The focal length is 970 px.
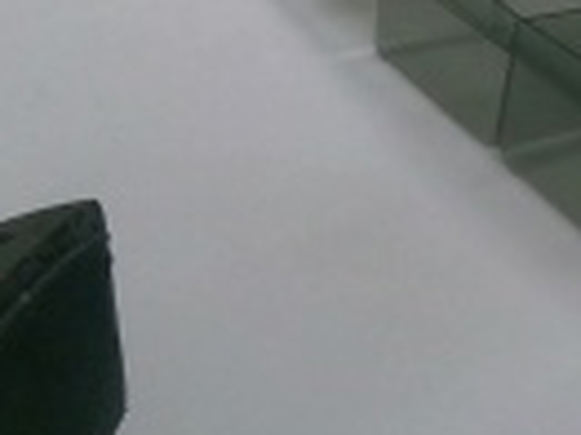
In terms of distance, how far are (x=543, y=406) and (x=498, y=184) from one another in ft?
0.240

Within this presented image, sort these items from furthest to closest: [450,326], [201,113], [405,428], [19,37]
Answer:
[19,37]
[201,113]
[450,326]
[405,428]

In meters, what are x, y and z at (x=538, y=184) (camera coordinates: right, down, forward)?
(0.063, -0.008, 0.239)

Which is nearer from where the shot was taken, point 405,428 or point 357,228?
point 405,428

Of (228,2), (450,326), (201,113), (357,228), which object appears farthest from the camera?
(228,2)

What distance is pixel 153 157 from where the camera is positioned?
0.802 feet

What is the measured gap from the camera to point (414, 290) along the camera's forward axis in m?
0.210

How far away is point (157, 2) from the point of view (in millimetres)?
310

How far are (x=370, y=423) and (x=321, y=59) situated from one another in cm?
13.7

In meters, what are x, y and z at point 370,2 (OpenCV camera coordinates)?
(0.027, -0.072, 0.319)

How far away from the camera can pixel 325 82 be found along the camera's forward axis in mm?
277

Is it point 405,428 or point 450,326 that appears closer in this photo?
point 405,428

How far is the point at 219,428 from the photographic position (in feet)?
0.590

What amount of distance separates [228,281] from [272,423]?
0.129ft

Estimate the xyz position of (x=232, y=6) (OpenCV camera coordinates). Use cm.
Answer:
(-1.7, -6.7, 31.1)

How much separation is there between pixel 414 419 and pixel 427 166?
0.083 meters

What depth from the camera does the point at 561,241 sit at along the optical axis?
0.224 m

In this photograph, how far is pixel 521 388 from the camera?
7.41 inches

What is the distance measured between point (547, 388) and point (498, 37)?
90mm

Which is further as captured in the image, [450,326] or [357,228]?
[357,228]

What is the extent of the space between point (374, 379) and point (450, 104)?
0.101 metres

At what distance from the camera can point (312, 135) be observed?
0.835 feet

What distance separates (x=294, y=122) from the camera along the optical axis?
0.851 ft
